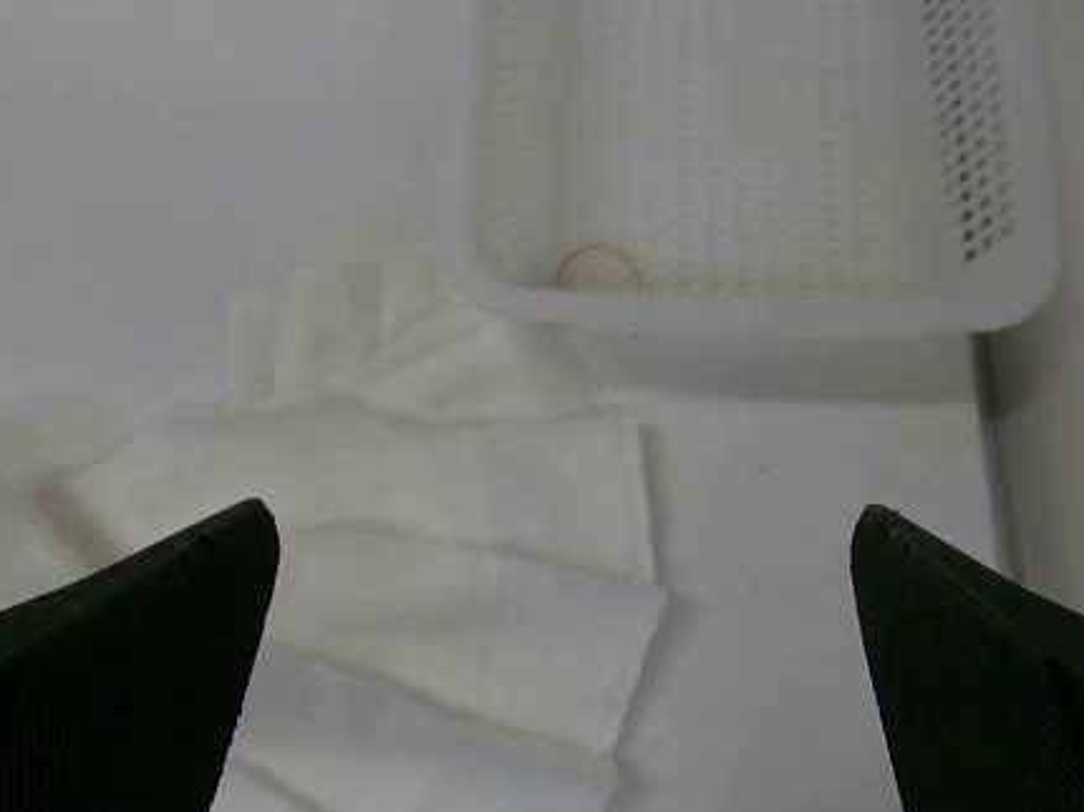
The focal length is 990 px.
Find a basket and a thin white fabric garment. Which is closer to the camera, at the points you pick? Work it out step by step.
Basket: at (747, 114), depth ~ 54.8 cm
Thin white fabric garment: at (530, 644), depth ~ 44.1 cm
Compare the depths: 44.1 < 54.8
Answer: thin white fabric garment
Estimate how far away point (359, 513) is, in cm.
44.0
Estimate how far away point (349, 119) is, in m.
0.55
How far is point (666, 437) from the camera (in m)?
0.50
